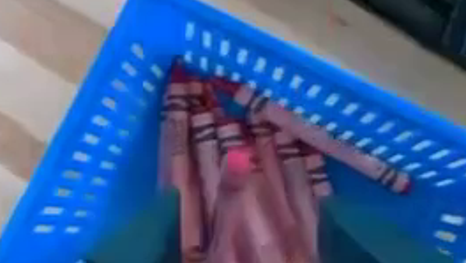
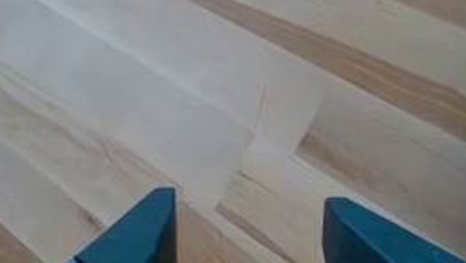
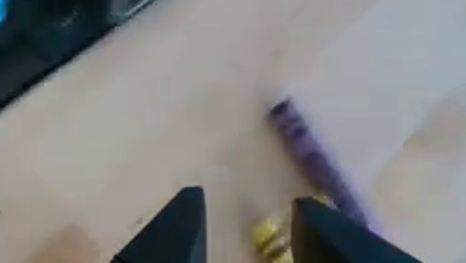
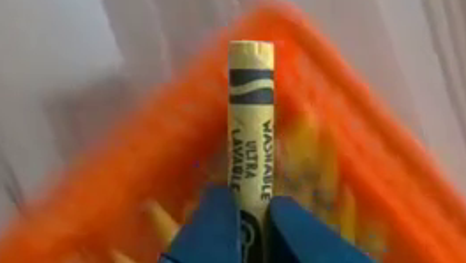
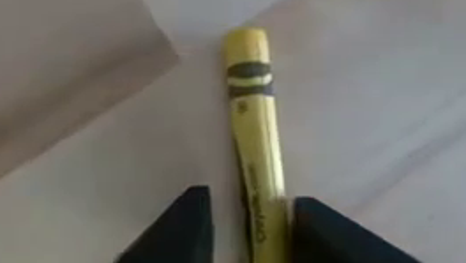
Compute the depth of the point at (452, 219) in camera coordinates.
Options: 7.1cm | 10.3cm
10.3cm
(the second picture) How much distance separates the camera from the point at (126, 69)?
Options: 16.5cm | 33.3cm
33.3cm
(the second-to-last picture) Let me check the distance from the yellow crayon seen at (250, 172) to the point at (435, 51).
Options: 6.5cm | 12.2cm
12.2cm
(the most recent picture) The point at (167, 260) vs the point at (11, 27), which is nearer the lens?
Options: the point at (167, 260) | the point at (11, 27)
the point at (167, 260)
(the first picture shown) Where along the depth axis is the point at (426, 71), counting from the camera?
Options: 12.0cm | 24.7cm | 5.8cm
24.7cm
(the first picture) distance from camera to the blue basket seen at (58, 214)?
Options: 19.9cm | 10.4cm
19.9cm
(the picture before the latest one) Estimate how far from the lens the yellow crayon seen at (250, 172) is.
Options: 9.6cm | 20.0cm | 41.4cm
9.6cm
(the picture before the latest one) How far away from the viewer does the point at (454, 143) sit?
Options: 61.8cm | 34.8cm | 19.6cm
19.6cm
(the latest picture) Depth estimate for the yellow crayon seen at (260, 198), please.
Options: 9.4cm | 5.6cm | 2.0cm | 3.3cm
9.4cm
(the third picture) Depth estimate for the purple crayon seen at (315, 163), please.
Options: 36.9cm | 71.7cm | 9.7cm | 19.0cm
19.0cm
